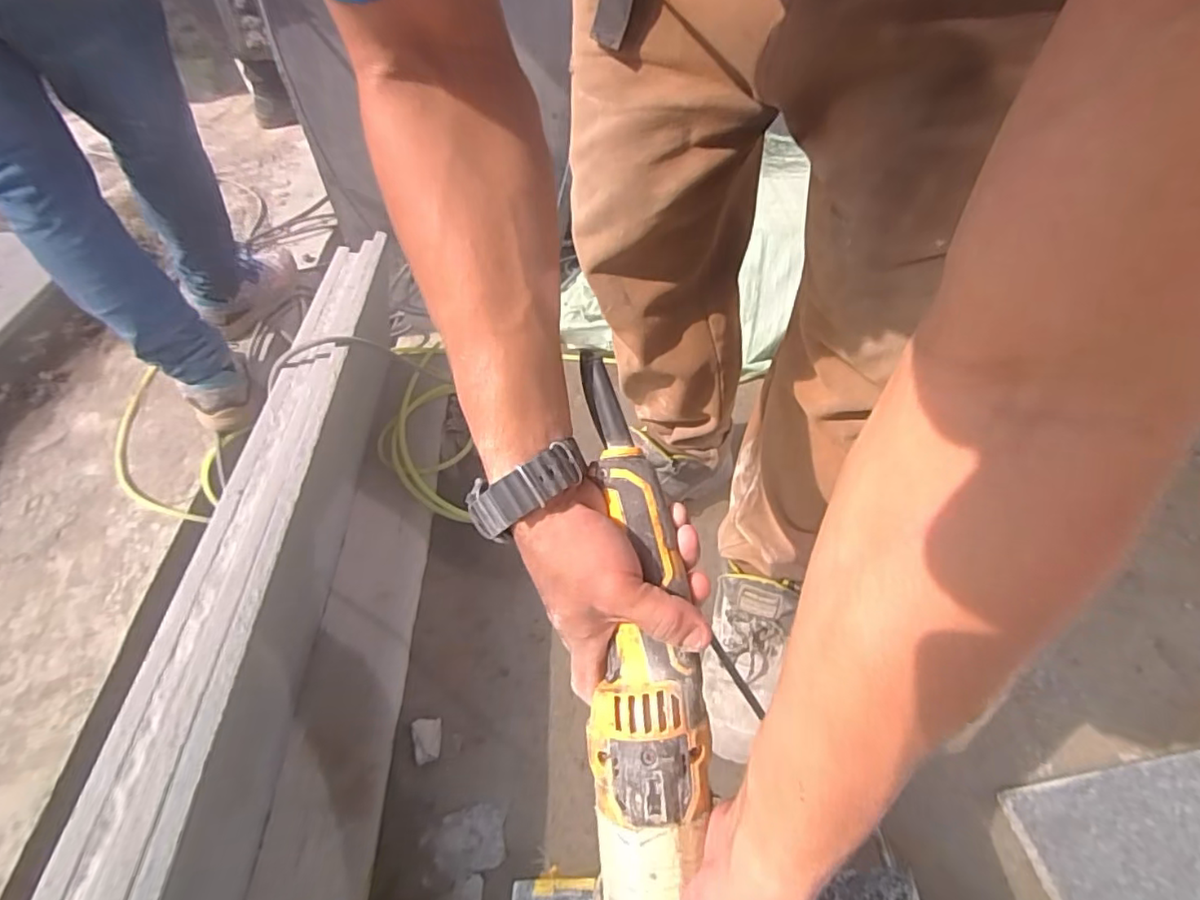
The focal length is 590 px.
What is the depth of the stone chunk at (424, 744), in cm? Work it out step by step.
Endpoints: (425, 717), (425, 765)
Real size ≈ 5.4 cm
Apparent size = 765 - 717 = 48 px
Distance from the camera = focal length * real size / apparent size = 590 * 5.4 / 48 = 66.4 cm
